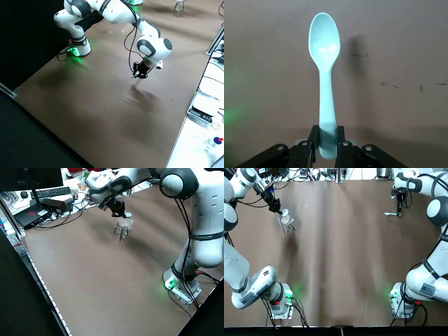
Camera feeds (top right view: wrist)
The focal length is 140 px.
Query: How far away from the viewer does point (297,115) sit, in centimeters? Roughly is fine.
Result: Looks like 25 cm.
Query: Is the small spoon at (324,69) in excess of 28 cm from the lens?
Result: no
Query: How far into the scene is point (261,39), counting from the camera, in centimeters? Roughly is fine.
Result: 23 cm, roughly.
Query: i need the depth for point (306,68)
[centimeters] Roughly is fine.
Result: Point (306,68) sits about 21 cm away.
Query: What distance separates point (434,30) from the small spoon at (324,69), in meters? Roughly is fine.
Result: I'd say 0.11 m.
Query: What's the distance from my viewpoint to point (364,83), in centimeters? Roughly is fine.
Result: The camera is 18 cm from point (364,83).
